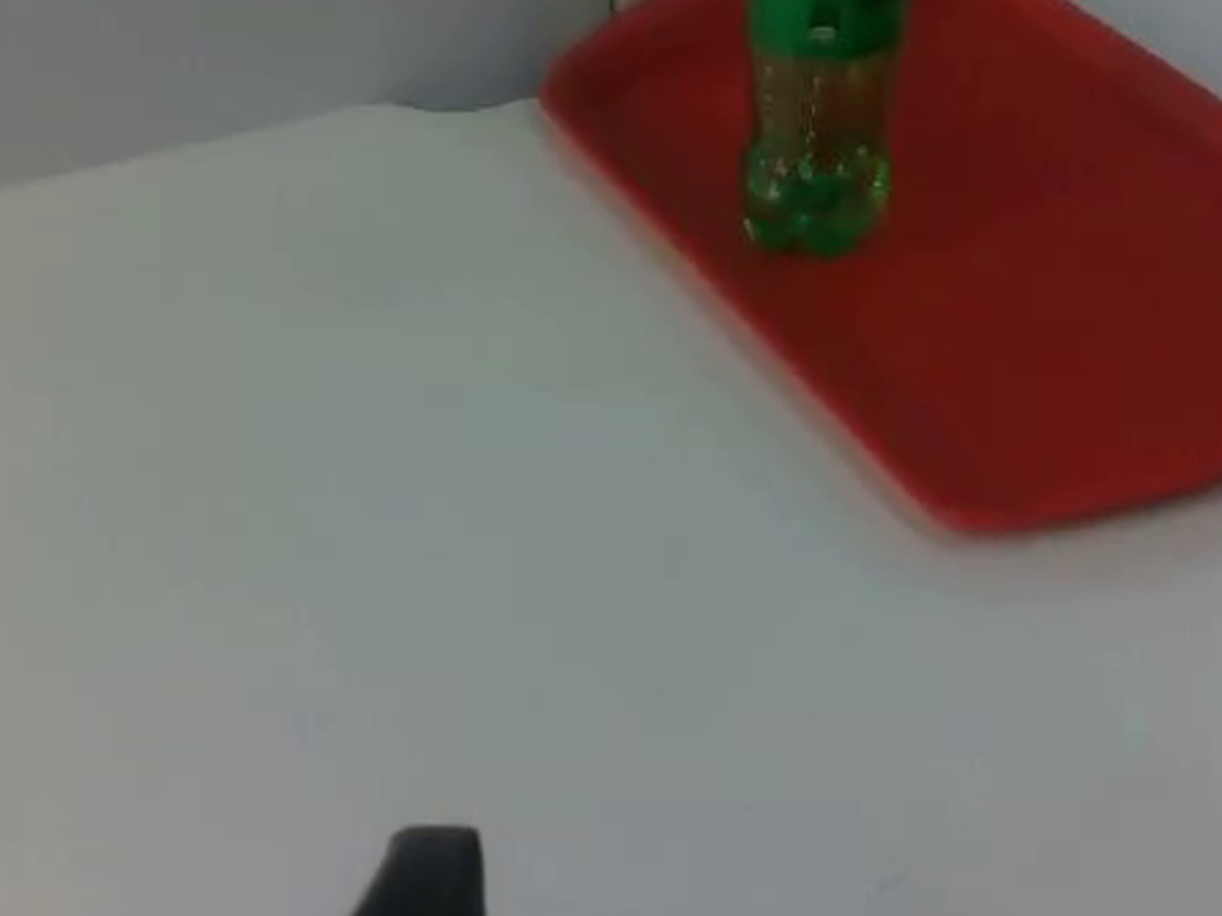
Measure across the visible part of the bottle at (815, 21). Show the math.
Actual size ≈ 5.7 cm
Endpoints: (750, 18), (903, 26)
Size in the image = sqrt((903 - 750)^2 + (26 - 18)^2) = 153 px
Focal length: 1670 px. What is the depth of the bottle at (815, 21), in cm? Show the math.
Distance from the camera = focal length * actual size / size in the image = 1670 * 5.7 / 153 = 62.2 cm
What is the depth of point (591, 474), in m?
0.616
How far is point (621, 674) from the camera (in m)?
0.548
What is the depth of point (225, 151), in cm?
78.6
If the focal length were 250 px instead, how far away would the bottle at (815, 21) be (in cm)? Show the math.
Distance from the camera = focal length * actual size / size in the image = 250 * 5.7 / 153 = 9.3 cm
